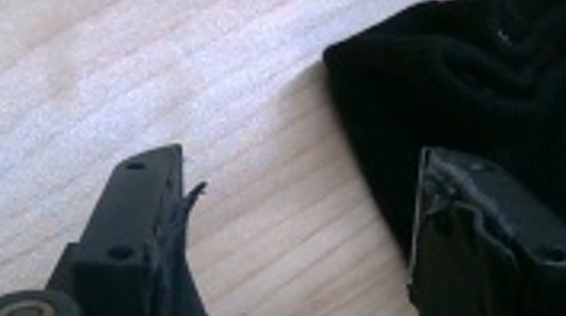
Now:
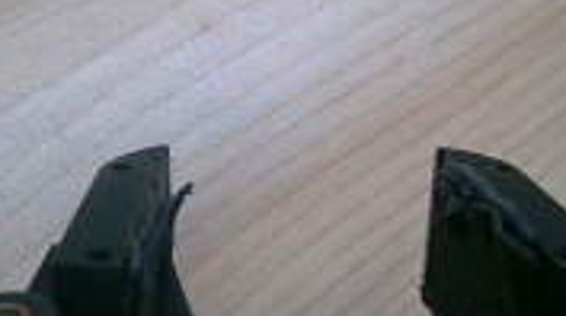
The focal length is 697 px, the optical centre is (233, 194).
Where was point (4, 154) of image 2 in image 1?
[184, 6]
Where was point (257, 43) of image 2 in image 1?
out of view
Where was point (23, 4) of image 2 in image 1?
out of view
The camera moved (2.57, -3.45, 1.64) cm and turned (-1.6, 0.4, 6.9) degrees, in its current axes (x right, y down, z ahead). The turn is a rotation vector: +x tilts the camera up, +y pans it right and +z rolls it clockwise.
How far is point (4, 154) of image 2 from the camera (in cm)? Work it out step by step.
Match in image 1: (184, 6)
Lens distortion: small
Without the rotation = (184, 6) rotated by (1.6, -0.4, -6.9) degrees = (155, -7)
Parallax in y = -7 − 154 = -161 px
Pixels from centre = -7 − 194 = -201 px
Depth = (focal length × move down − pixels from centre × move ahead) / parallax = (697 × (-3.45) − (-201) × 1.64) / (-161) = (-2404.65 − (-329.64)) / (-161) = -2075.01 / (-161) = 12.9 cm
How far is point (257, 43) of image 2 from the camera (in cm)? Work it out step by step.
Match in image 1: out of view, so can't triangulate
Estimated depth ≈ 14.9 cm
